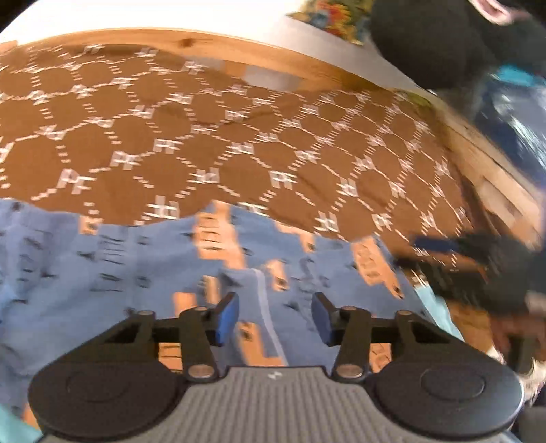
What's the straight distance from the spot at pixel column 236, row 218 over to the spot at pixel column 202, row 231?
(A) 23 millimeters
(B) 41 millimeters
B
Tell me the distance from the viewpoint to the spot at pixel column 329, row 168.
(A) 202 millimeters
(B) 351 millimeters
B
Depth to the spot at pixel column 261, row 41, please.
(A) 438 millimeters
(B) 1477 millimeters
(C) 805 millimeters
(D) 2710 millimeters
A
